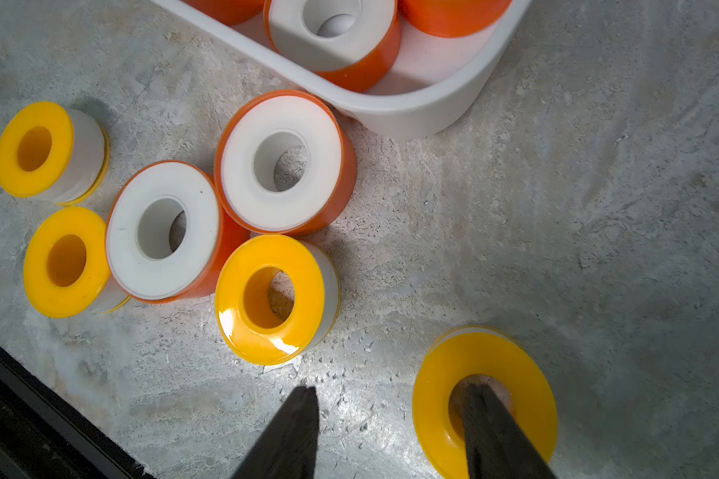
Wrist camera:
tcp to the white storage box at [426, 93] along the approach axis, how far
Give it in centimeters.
Roughly 6.3 centimeters.

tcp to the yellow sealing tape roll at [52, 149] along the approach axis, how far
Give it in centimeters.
Roughly 13.6 centimeters.

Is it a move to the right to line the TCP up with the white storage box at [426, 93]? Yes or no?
yes

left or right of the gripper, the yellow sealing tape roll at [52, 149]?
For the yellow sealing tape roll at [52, 149], it's left.

